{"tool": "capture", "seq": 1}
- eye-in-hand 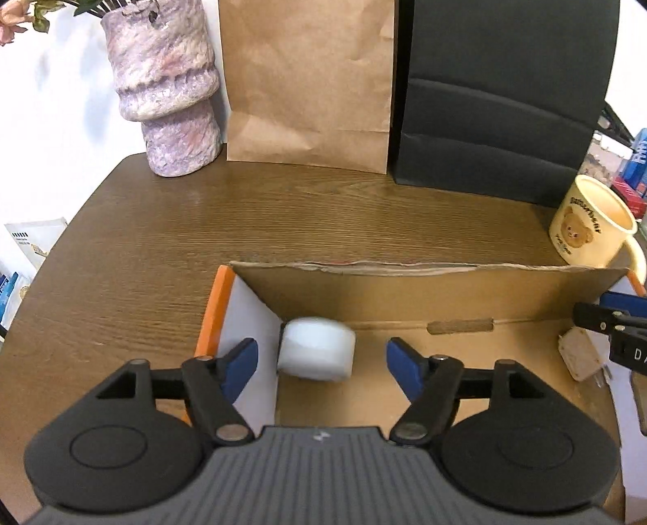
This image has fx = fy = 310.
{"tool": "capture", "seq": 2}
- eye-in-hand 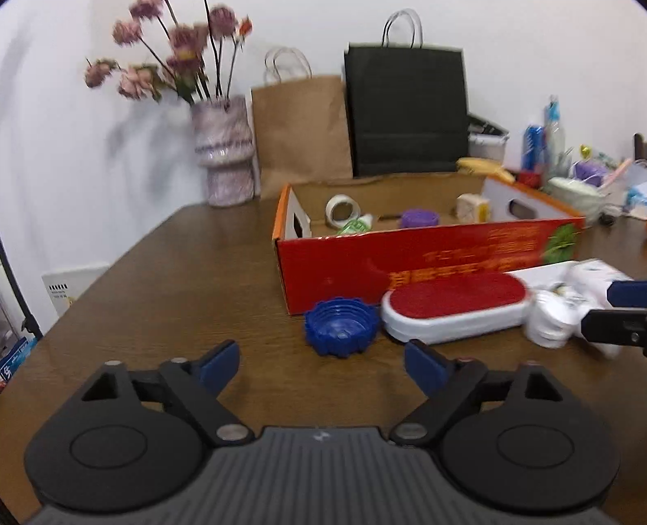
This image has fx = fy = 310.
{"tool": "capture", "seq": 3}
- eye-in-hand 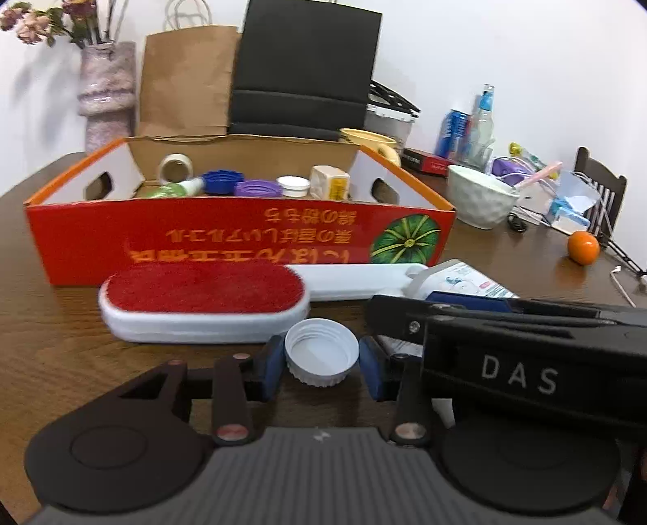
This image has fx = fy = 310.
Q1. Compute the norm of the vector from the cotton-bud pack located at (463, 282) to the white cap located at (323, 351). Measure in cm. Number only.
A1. 10.7

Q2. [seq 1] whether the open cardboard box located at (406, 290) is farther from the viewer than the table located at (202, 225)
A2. nope

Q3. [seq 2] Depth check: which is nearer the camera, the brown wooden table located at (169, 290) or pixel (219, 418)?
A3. pixel (219, 418)

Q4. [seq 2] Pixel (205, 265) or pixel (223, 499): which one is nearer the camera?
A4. pixel (223, 499)

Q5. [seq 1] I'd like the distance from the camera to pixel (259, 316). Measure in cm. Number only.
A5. 18.5

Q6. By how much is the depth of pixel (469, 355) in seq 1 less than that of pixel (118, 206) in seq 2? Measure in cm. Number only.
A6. 53.5

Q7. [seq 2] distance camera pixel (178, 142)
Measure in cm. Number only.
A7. 67.2

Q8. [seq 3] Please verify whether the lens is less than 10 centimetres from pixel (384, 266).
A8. nope

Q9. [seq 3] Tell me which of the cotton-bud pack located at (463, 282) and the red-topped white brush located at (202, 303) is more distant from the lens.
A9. cotton-bud pack

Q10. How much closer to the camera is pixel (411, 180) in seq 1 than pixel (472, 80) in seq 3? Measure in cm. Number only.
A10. 27.9

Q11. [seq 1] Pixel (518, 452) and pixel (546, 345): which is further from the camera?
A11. pixel (546, 345)

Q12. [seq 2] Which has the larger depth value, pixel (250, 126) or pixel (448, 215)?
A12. pixel (250, 126)

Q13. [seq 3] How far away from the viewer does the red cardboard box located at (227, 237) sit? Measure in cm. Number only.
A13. 18.6

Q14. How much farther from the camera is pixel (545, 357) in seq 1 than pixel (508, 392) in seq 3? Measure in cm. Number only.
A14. 13.1

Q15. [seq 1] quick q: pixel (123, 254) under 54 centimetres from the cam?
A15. yep

